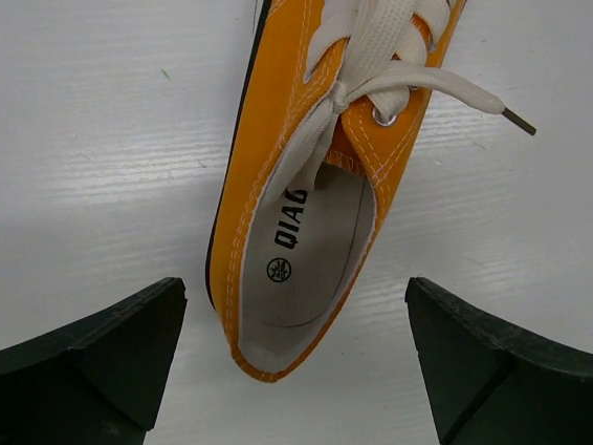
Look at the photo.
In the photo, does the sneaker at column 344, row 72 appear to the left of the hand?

No.

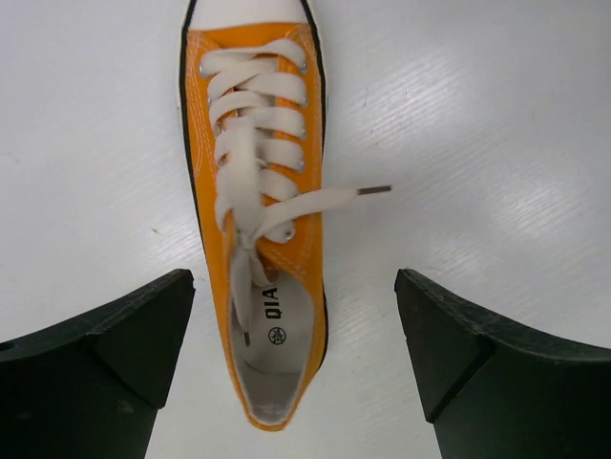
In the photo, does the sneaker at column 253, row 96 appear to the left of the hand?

Yes.

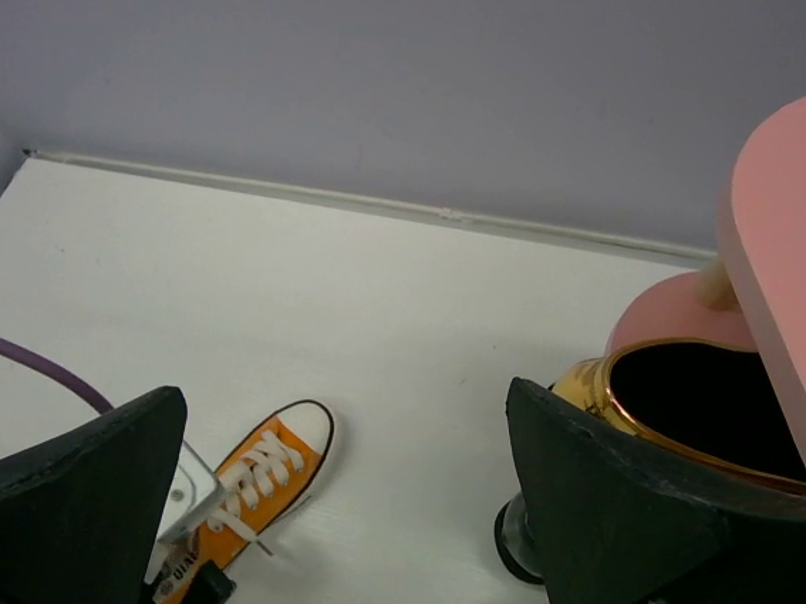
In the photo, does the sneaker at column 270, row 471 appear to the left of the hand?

Yes.

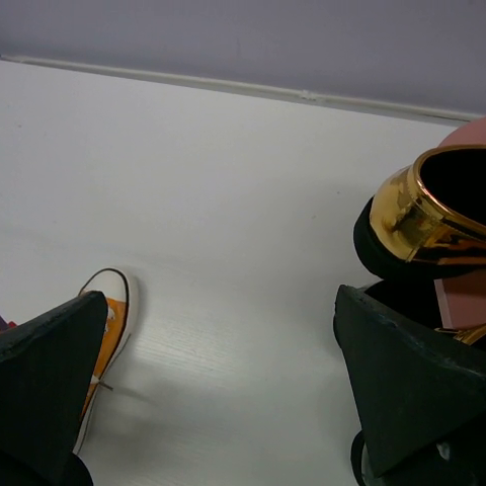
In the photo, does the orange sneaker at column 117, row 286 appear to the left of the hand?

Yes.

